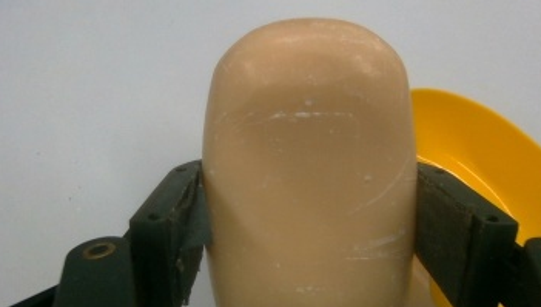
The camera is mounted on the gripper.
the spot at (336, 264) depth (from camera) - 8 cm
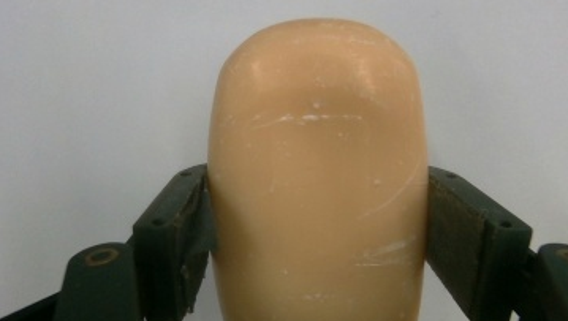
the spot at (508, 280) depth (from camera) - 7 cm
